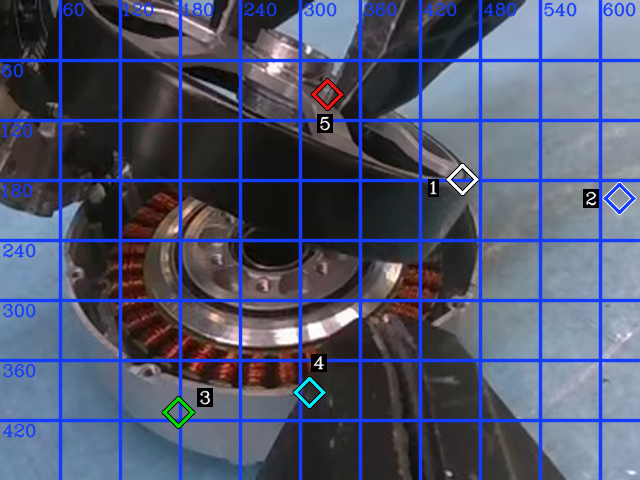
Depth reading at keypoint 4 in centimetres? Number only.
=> 8.0
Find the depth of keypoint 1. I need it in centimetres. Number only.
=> 12.0
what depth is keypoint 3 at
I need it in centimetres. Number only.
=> 13.3
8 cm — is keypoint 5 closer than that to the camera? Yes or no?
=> no
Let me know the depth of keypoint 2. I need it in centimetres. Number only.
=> 21.9
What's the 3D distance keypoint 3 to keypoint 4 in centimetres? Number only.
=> 6.2
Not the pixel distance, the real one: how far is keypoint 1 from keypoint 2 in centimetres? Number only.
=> 12.1
